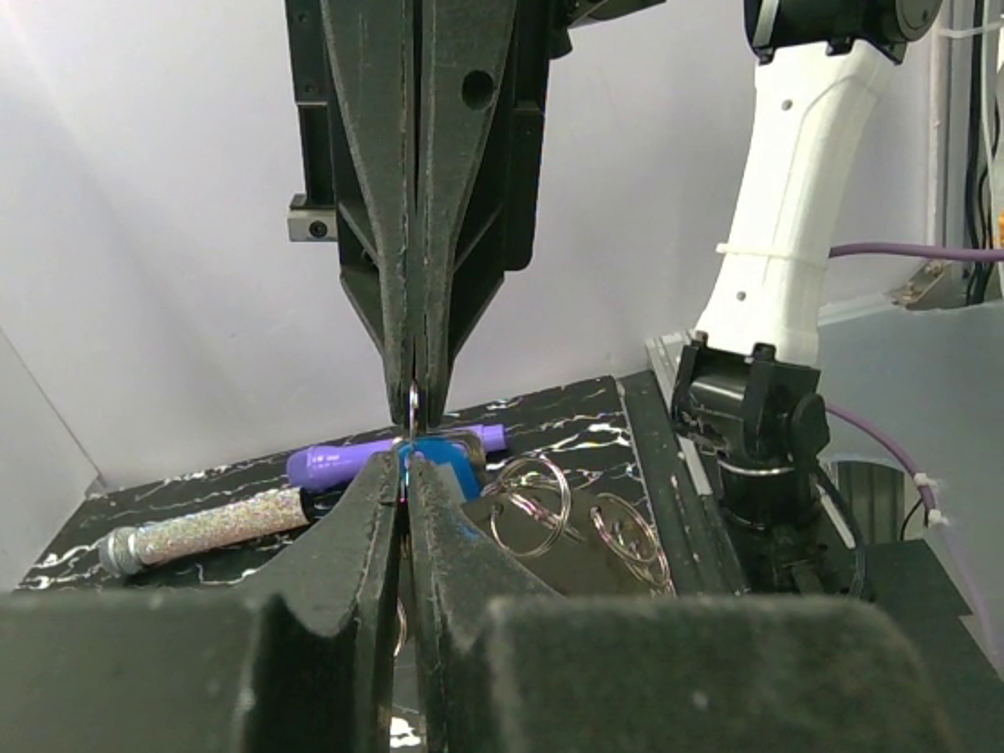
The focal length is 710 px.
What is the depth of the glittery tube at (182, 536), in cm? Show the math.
Physical size ≈ 22.1 cm
Edge pixels: (99, 557), (301, 507)
Size in the image = √((301 − 99)² + (557 − 507)²) = 208 px
Depth = focal length × physical size ÷ size in the image = 710 × 22.1 ÷ 208 = 75.4 cm
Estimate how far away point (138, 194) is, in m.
0.740
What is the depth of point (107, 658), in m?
0.032
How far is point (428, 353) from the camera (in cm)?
16.5
